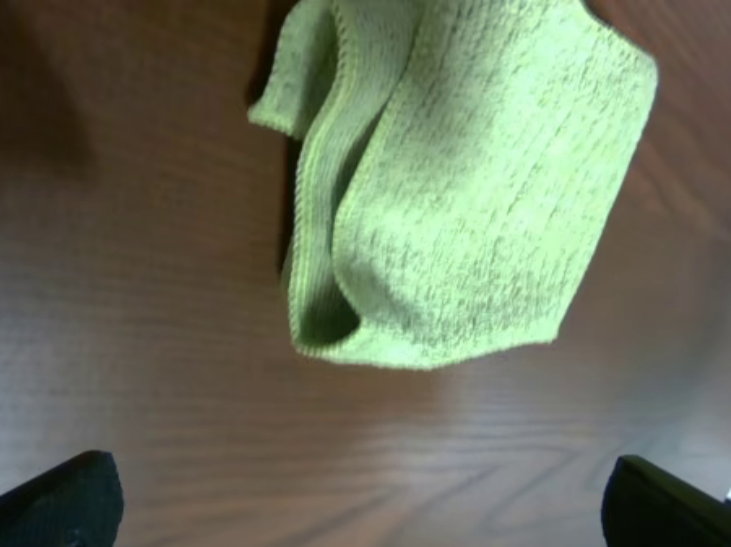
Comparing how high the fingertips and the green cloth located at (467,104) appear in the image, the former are lower.
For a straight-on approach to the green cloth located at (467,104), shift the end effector 3 centimeters to the right and 5 centimeters up.
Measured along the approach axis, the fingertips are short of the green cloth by 9 centimeters.
